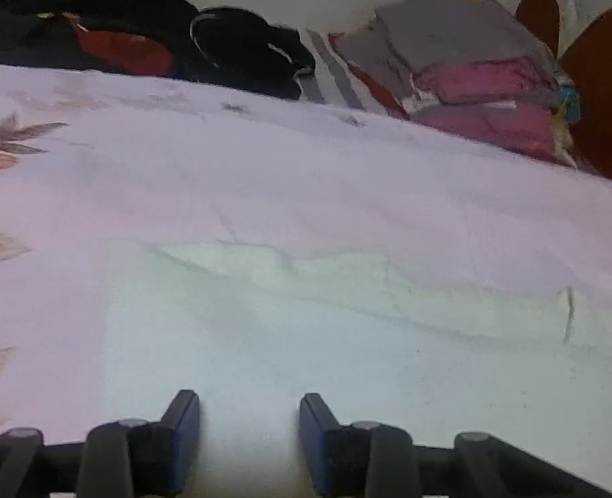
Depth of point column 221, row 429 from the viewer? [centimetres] 17.5 centimetres.
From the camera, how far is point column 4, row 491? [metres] 0.064 metres.
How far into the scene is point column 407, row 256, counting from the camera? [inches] 11.7 inches.
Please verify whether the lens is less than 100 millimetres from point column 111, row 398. No.
